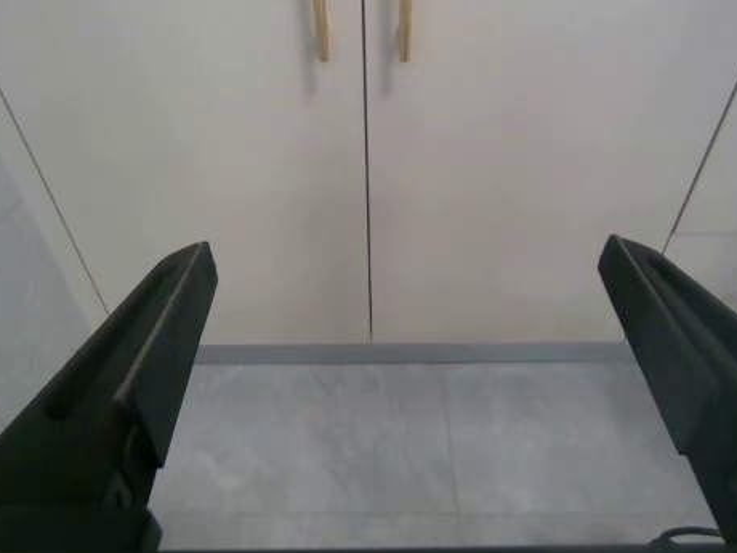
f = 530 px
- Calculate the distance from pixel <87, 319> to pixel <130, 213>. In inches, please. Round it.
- I get 9 in.
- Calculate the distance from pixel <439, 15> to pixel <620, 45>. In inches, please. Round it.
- I get 8 in.
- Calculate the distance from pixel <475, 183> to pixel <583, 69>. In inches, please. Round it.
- I get 7 in.
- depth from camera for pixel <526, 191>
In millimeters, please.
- I'd say 656 mm.
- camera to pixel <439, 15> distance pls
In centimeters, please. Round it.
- Around 51 cm.
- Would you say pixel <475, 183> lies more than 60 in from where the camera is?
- no
